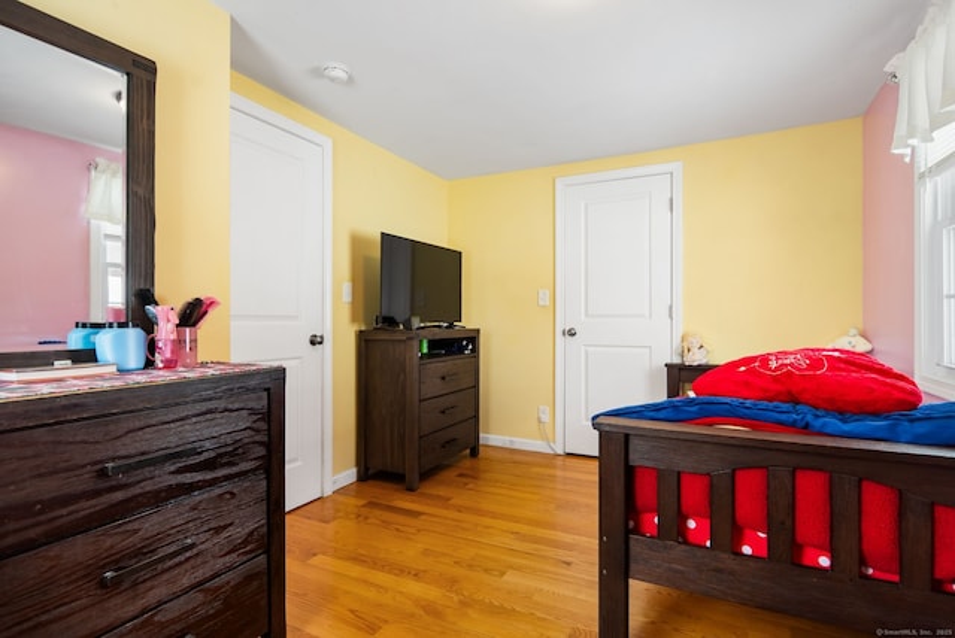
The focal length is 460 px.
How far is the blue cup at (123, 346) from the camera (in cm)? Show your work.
Edges: (94, 349), (146, 349)
Physical span: about 14.4 cm
Apparent span = 146 - 94 = 52 px
Distance from the camera = focal length * physical span / apparent span = 460 * 14.4 / 52 = 127.4 cm
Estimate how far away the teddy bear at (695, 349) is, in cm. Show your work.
Edges: (693, 334), (693, 365)
Physical span: about 20.3 cm
Apparent span = 365 - 334 = 31 px
Distance from the camera = focal length * physical span / apparent span = 460 * 20.3 / 31 = 301.2 cm
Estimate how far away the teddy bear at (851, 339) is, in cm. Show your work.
Edges: (831, 343), (872, 350)
Physical span: about 23.9 cm
Apparent span = sqrt((872 - 831)^2 + (350 - 343)^2) = 42 px
Distance from the camera = focal length * physical span / apparent span = 460 * 23.9 / 42 = 261.8 cm
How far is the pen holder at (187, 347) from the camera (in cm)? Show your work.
Edges: (188, 327), (187, 367)
Physical span: about 12.5 cm
Apparent span = sqrt((188 - 187)^2 + (367 - 327)^2) = 40 px
Distance from the camera = focal length * physical span / apparent span = 460 * 12.5 / 40 = 143.8 cm
